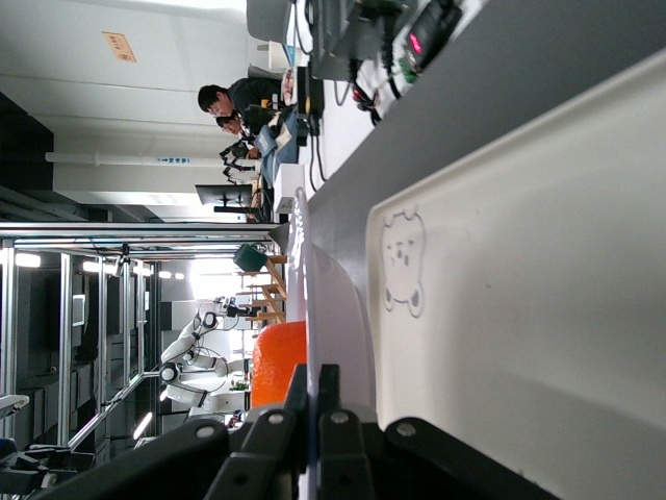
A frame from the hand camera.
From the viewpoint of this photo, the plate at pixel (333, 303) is 7.2 inches away.
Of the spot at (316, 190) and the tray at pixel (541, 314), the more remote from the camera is the spot at (316, 190).
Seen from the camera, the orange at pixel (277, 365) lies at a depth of 7.6 inches.
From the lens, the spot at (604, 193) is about 6.6 inches away.
